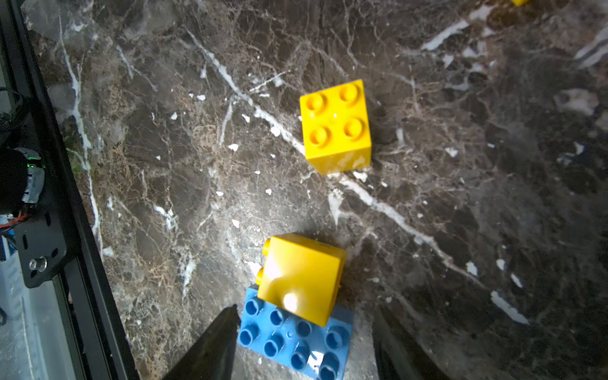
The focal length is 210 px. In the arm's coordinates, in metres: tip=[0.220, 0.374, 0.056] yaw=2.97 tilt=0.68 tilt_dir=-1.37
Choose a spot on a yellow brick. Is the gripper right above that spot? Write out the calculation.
Yellow brick: pixel (300, 273)
Where the gripper would land: (309, 307)
Error right in the picture ~ -0.004 m
Error up in the picture ~ 0.016 m
Picture right, in the arm's axes = (cos(yaw), sin(yaw)) = (cos(2.97), sin(2.97)) = (-0.985, 0.171)
Picture up, in the arm's axes = (-sin(yaw), cos(yaw)) = (-0.171, -0.985)
Move = error right * picture right + error up * picture up = -0.004 * (-0.985, 0.171) + 0.016 * (-0.171, -0.985) = (0.001, -0.016) m
Goal = tip + move = (0.220, 0.374) + (0.001, -0.016) = (0.221, 0.358) m
Distance to move = sqrt(0.001**2 + (-0.016)**2) = 0.016 m
Lined up (within 0.02 m)? 0.016 < 0.02, so yes
